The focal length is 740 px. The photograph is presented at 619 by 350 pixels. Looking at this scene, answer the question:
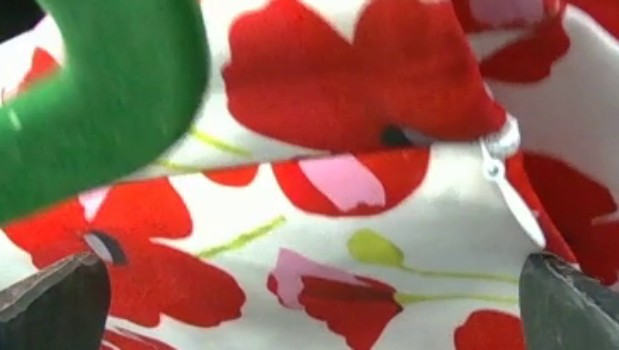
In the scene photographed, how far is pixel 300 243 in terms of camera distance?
0.157 meters

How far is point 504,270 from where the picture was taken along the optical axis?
0.489 feet

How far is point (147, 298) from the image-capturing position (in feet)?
0.640

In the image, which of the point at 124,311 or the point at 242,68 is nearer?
the point at 242,68

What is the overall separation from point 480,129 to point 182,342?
0.392 ft

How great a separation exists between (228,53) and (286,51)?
11 mm

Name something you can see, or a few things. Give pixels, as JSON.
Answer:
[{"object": "green hanger", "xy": [119, 72]}]

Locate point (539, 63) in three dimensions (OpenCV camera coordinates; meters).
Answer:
(0.040, -0.019, 0.125)

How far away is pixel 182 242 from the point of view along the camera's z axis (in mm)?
172

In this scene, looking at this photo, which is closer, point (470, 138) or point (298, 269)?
point (470, 138)

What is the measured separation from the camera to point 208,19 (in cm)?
12.1

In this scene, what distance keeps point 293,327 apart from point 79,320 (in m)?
0.065

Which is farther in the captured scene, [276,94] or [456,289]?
[456,289]

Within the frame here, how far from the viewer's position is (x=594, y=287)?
0.116 m

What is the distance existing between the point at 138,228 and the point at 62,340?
2.00 inches

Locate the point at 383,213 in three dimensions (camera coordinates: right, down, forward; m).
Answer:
(0.014, 0.007, 0.141)

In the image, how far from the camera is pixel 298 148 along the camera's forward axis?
0.137 metres

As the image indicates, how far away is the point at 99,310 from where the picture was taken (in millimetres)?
146
